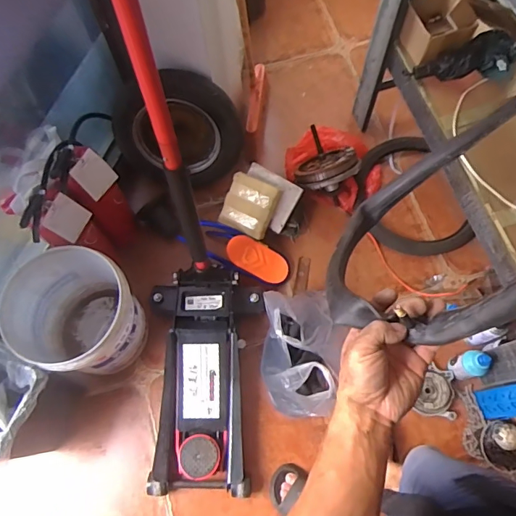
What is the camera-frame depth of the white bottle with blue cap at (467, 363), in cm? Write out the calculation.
Edge pixels: (447, 368), (492, 361)
True size parallel to the image plane ≈ 12.5 cm
Apparent size = √((492 - 447)² + (368 - 361)²) = 46 px
Focal length ≈ 450 px
Depth = focal length × true size / apparent size = 450 × 12.5 / 46 = 122.3 cm
